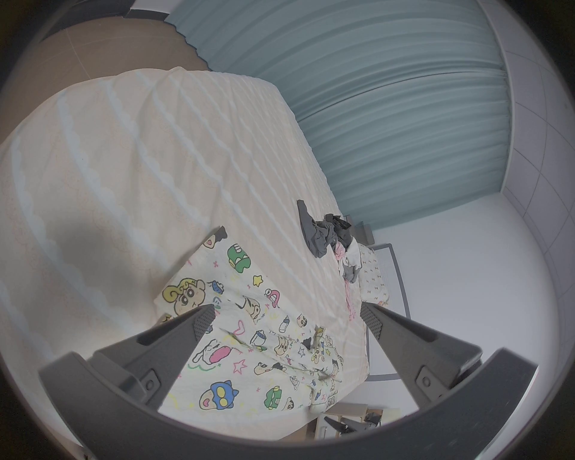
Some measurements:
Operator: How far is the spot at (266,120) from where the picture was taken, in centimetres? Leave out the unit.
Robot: 50.5
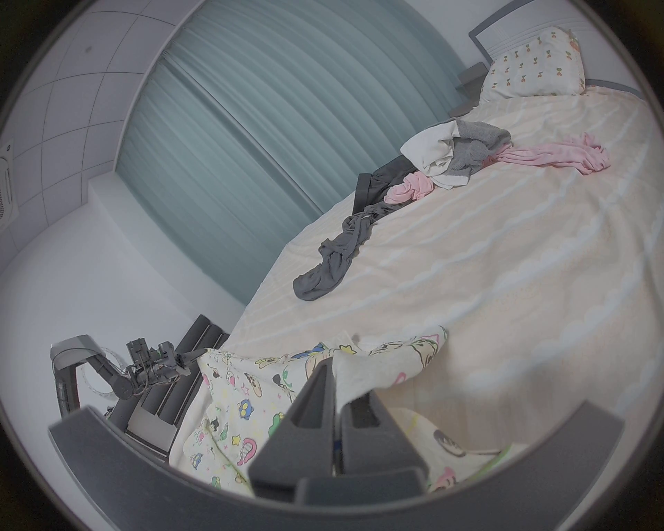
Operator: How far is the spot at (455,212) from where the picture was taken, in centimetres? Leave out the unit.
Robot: 26.6
